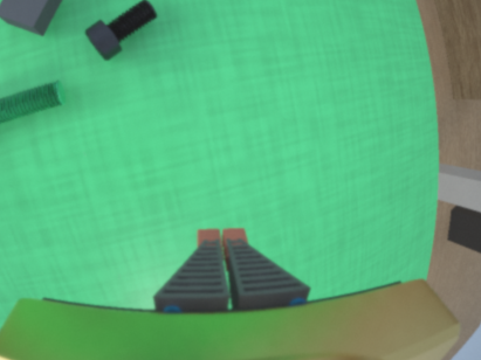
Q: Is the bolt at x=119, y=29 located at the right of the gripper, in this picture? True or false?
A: False
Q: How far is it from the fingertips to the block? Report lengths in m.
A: 0.170
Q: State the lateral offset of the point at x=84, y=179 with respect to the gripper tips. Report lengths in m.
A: left: 0.084
